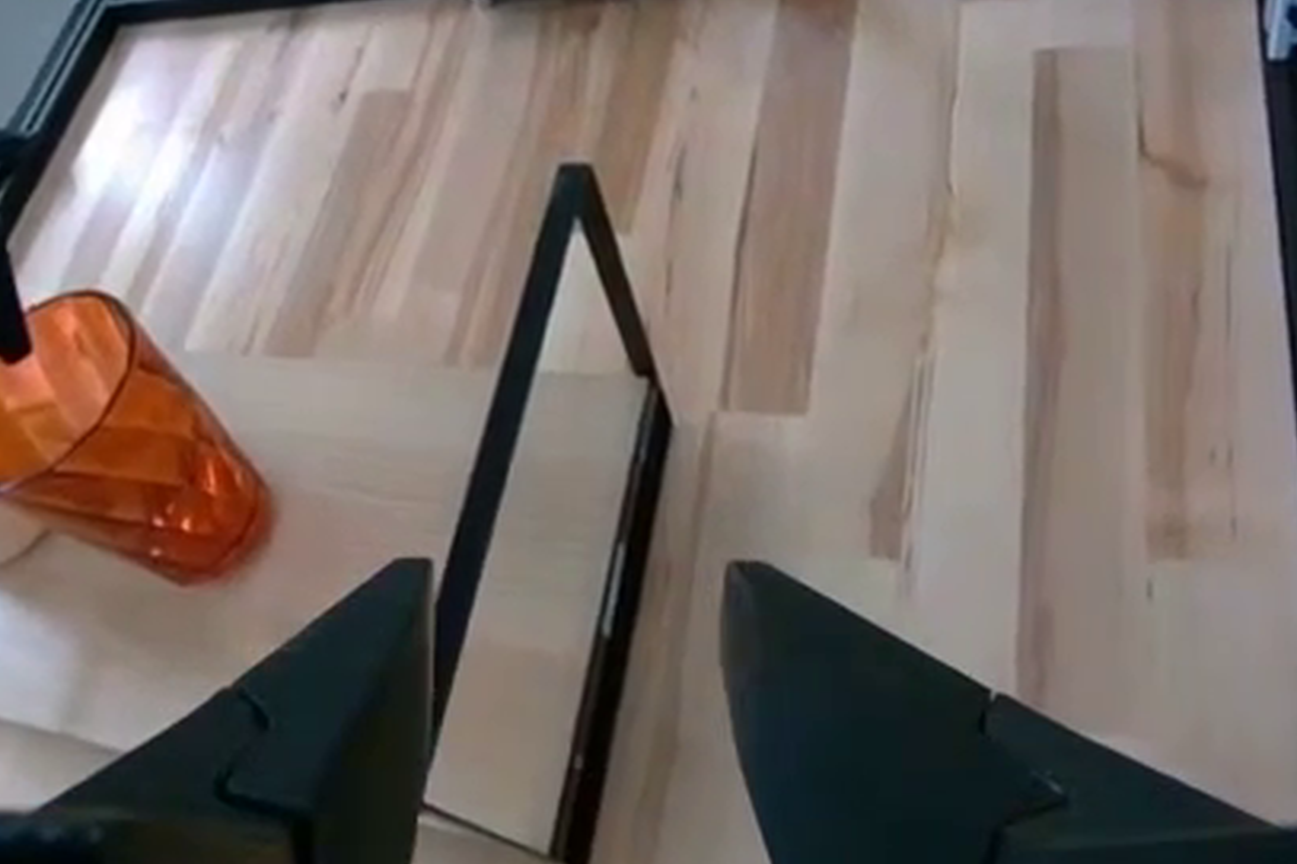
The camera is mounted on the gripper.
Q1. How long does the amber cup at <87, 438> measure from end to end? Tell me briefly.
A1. Approximately 0.118 m.

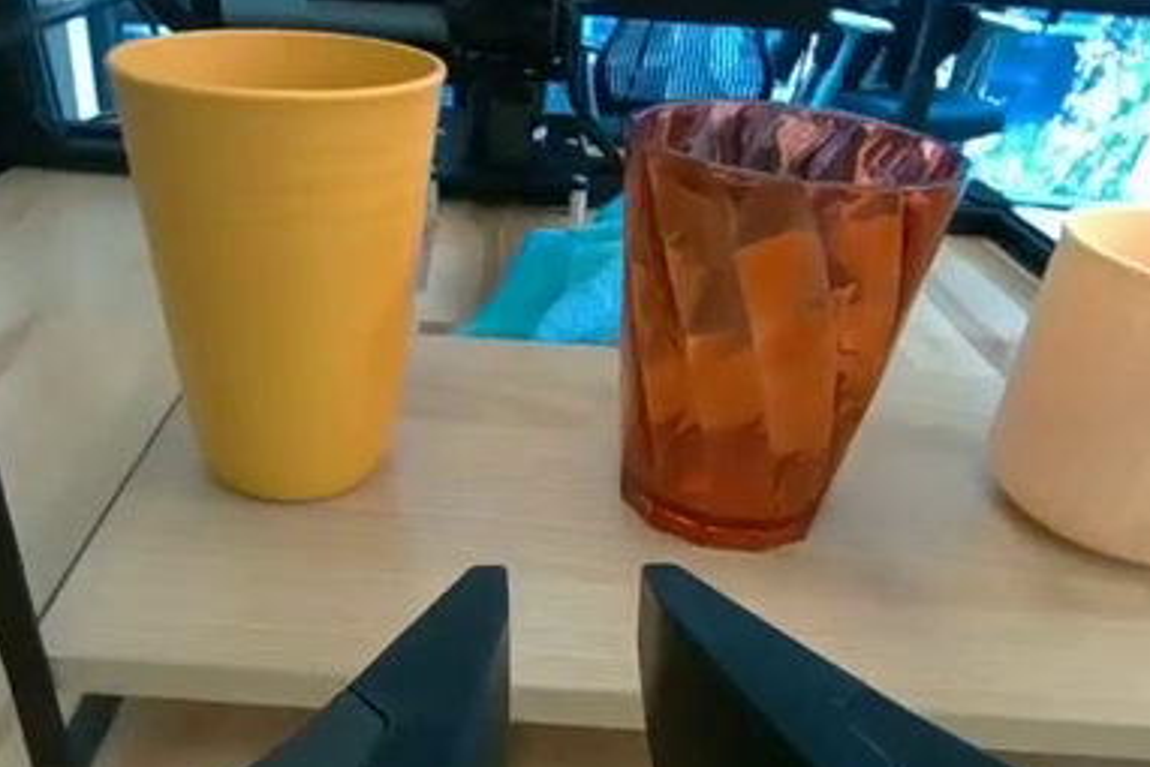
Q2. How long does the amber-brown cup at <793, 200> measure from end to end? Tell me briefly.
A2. Approximately 0.130 m.

